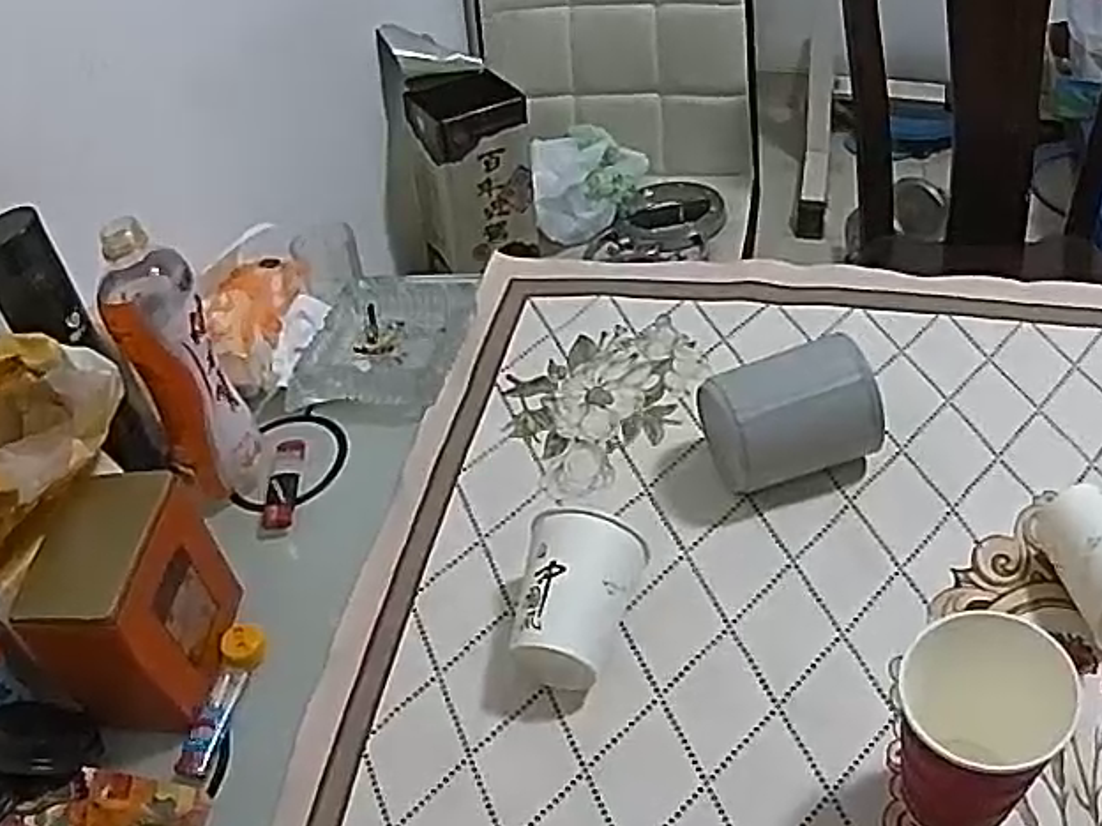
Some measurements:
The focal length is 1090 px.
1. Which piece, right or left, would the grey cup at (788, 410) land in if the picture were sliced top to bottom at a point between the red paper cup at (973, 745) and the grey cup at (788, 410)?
left
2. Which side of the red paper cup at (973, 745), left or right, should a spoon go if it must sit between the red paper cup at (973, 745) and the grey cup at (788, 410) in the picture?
left
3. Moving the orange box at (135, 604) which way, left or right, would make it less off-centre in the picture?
right
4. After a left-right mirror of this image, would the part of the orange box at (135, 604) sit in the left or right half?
right
